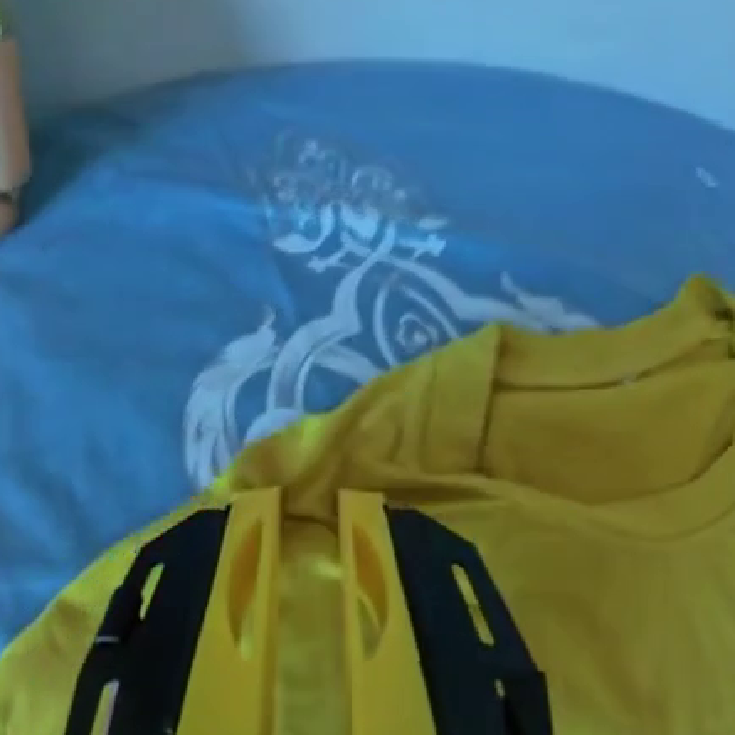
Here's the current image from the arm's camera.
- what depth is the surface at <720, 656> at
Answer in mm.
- 197 millimetres
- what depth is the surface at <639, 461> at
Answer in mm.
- 251 millimetres
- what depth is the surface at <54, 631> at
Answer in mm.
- 158 millimetres
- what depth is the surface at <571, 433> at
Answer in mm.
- 249 millimetres
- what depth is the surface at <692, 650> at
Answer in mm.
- 198 millimetres
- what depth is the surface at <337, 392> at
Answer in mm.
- 249 millimetres
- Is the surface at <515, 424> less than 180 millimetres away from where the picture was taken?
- no
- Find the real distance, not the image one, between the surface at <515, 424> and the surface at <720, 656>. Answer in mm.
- 186 millimetres
